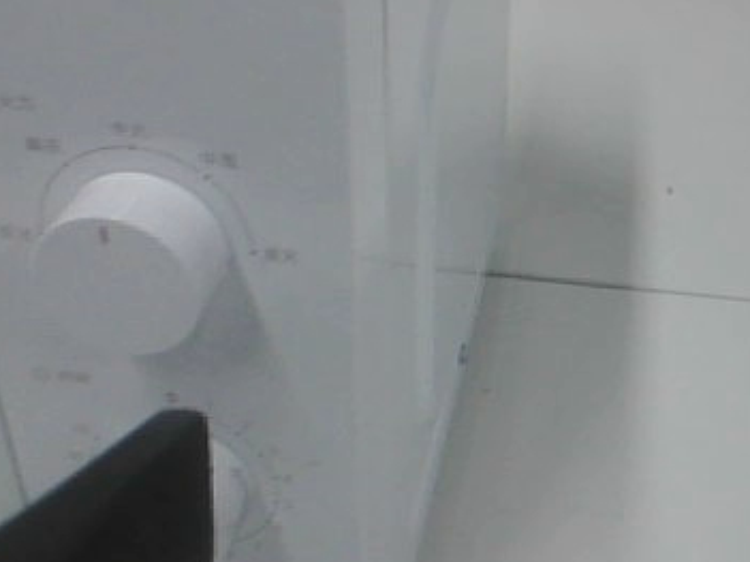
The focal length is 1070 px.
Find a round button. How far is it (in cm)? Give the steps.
Position in the image: (129, 263)
Endpoints: (82, 341), (176, 184)
Span in the image = sqrt((176 - 82)**2 + (341 - 184)**2) = 183 px
Physical span ~ 4.1 cm
Distance = focal length * physical span / span in the image = 1070 * 4.1 / 183 = 24.0 cm
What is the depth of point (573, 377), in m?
0.481
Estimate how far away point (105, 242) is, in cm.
22.4
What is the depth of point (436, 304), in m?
0.372
